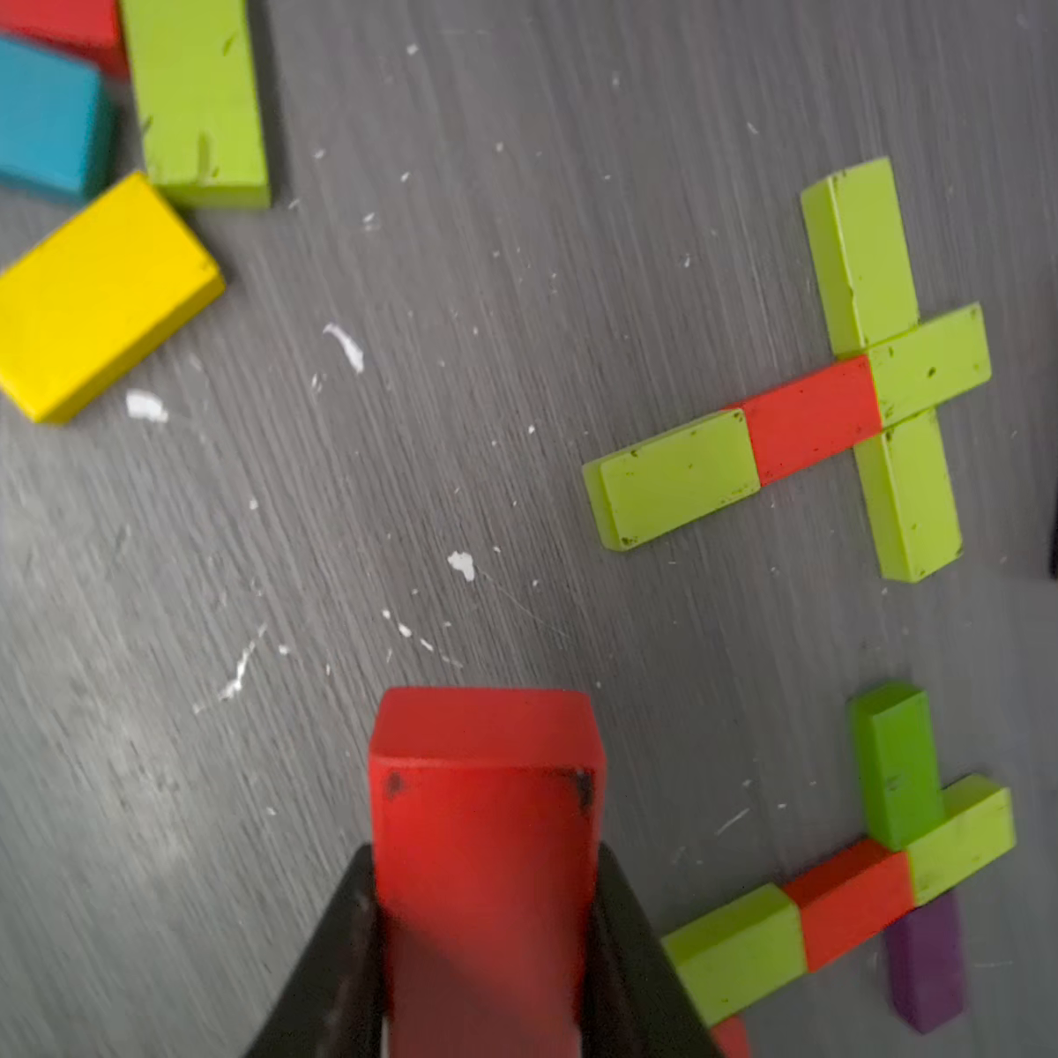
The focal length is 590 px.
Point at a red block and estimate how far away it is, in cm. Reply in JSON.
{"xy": [488, 765], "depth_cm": 7.0}
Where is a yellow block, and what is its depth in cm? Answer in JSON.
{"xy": [111, 284], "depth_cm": 15.5}
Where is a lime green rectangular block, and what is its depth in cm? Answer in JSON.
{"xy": [734, 953], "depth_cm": 22.4}
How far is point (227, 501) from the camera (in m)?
0.179
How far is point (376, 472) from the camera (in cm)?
19.1
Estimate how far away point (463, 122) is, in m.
0.190
